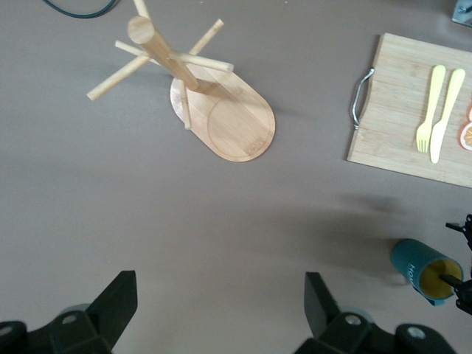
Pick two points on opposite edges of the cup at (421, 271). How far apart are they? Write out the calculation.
True size ~ 7.5 cm
Edge pixels: (411, 284), (439, 252)
Size in the image = sqrt((439 - 411)**2 + (284 - 252)**2) = 43 px
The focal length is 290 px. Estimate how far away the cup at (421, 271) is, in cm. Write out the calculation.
Depth = focal length * true size / size in the image = 290 * 7.5 / 43 = 50.6 cm
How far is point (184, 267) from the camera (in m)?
0.599
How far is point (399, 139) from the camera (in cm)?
54.2
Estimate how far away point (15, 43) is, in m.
0.531
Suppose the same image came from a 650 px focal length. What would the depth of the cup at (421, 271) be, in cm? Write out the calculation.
Depth = focal length * true size / size in the image = 650 * 7.5 / 43 = 113.4 cm
